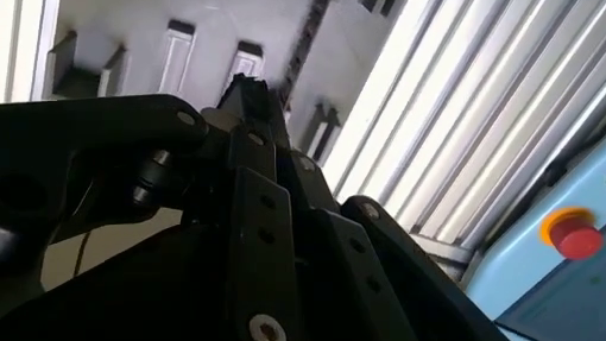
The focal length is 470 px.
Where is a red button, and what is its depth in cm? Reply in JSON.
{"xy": [576, 239], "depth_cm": 32.1}
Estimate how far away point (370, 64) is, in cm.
31.4
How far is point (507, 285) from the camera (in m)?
0.37
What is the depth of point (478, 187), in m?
0.36
